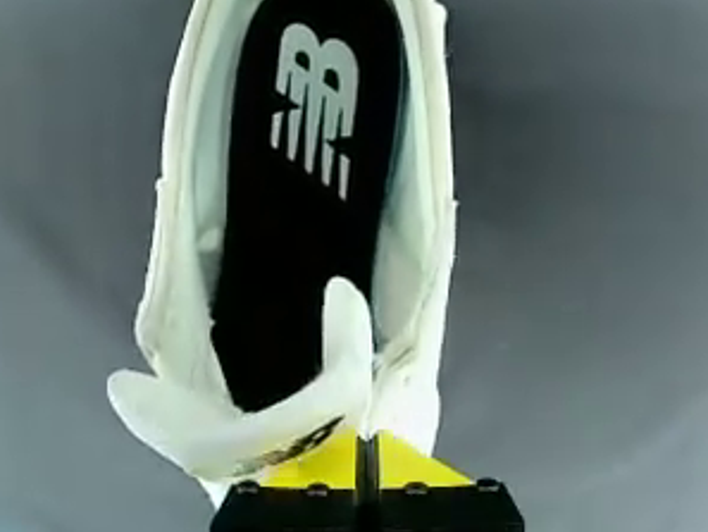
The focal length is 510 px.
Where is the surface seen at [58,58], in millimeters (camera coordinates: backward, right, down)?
(-202, -147, -99)

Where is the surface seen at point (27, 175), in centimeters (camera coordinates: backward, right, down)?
(-21.4, -16.6, -4.4)

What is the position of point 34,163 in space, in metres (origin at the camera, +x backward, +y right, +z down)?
(-0.212, -0.161, -0.049)

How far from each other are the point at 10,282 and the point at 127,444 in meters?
0.108

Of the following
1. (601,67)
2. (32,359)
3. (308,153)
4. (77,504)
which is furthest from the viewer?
(77,504)

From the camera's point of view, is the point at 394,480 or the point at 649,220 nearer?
the point at 394,480

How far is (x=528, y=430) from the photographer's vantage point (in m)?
0.238

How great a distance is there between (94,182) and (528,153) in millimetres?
201

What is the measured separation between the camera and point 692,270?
22.1 cm

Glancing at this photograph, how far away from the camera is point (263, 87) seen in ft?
0.547

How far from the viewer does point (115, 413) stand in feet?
0.782

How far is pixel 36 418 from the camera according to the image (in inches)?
9.53

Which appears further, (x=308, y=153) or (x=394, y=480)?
(x=308, y=153)

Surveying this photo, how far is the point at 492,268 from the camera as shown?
0.221 m

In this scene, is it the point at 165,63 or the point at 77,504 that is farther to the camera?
the point at 77,504

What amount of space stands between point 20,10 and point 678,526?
50.7 cm

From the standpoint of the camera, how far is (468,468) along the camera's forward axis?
243 mm

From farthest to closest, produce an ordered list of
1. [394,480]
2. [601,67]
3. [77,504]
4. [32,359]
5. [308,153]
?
[77,504], [32,359], [601,67], [308,153], [394,480]

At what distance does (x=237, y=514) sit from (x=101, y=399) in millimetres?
205

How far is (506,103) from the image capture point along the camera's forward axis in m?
0.205

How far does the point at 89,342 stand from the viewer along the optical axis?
231 mm

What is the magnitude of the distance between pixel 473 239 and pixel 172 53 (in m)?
0.159

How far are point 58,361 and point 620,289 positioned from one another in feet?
0.957
